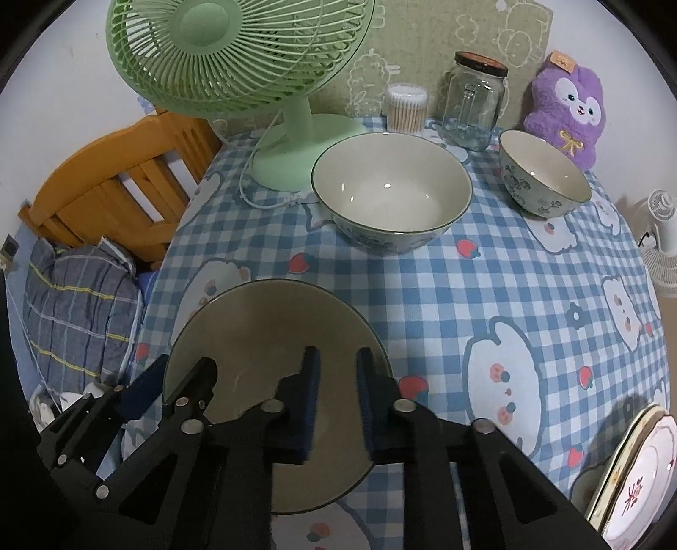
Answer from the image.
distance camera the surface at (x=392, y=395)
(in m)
0.086 meters.

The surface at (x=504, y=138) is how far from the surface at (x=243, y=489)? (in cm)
34.9 centimeters.

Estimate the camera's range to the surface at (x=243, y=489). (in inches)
1.7 inches.

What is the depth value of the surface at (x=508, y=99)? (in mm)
271 millimeters.

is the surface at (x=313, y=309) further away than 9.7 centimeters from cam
Yes.

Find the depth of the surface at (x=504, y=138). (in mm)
214 millimeters.

